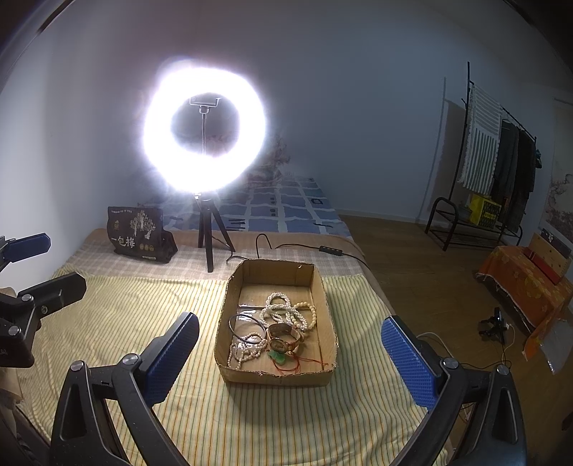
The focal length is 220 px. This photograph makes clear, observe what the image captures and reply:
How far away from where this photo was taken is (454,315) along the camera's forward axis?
0.883 m

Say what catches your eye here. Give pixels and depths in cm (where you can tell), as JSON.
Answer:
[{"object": "striped yellow cloth", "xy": [143, 323], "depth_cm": 35.7}, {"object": "clothes rack", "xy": [501, 161]}, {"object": "lit ring light", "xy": [205, 125]}, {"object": "shallow cardboard box", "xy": [321, 299], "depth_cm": 41.0}, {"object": "wooden floor", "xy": [423, 272], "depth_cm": 122.7}, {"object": "dark printed bag", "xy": [141, 235], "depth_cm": 50.9}]

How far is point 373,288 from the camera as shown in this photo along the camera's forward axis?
544 mm

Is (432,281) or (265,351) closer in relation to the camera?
(265,351)

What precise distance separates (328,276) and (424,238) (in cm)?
158.6

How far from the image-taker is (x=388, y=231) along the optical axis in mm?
1728

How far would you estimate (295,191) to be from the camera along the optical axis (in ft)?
4.236

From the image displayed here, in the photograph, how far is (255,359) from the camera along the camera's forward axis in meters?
0.328

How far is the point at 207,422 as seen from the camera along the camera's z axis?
0.225 meters

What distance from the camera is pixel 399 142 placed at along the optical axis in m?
1.589

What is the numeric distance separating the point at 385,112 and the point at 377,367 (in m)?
1.878

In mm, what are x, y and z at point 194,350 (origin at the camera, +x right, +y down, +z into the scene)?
(-163, 175, 330)

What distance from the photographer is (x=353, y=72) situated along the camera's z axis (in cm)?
127.4

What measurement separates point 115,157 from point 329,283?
99.1 cm

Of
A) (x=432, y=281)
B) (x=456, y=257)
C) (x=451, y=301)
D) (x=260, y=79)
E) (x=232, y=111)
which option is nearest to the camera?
(x=232, y=111)

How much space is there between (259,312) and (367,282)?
27.8 centimetres

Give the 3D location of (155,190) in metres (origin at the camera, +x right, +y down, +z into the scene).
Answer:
(-0.783, -0.345, 1.096)

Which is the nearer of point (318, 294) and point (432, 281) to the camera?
point (318, 294)
